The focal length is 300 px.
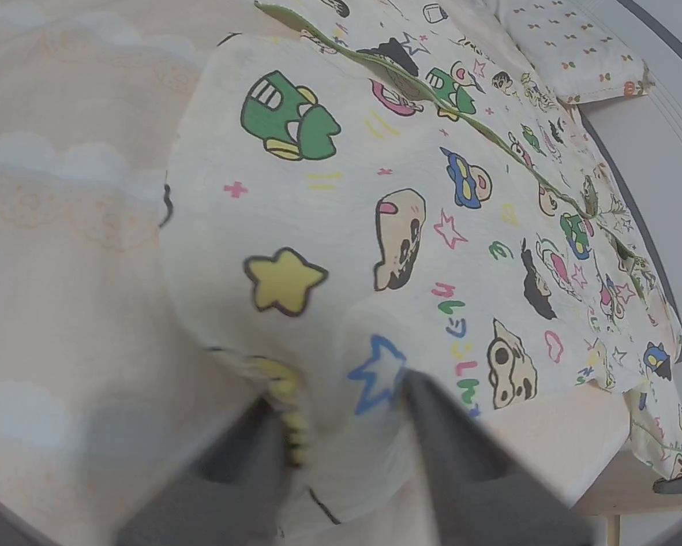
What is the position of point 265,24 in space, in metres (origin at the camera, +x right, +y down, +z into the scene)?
(-0.046, -0.141, 0.133)

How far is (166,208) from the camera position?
87 millimetres

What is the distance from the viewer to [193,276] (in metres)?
0.086

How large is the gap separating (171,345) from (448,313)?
99 millimetres

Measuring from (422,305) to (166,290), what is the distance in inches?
3.53

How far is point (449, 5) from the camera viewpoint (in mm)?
420

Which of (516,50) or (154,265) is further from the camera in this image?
(516,50)

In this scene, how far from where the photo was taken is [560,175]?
29.8 cm

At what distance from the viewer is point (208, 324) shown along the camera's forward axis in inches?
3.32

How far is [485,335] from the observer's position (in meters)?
0.124

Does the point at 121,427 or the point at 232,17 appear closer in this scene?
the point at 121,427

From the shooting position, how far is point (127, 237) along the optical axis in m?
0.079

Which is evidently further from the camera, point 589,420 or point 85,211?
point 589,420

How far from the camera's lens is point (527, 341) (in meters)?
0.142

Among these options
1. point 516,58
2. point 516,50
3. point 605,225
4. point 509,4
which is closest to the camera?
point 605,225

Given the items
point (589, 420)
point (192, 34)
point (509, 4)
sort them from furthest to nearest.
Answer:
point (509, 4) > point (589, 420) > point (192, 34)

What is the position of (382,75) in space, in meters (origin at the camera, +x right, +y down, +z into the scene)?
(0.028, -0.131, 0.171)

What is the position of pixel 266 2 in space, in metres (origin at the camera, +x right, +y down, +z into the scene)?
(-0.049, -0.166, 0.136)

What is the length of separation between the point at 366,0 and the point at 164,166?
0.247 m

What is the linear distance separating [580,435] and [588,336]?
73mm

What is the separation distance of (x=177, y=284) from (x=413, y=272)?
88 mm

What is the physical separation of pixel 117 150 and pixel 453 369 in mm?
147

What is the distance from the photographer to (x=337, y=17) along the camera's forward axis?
168 millimetres
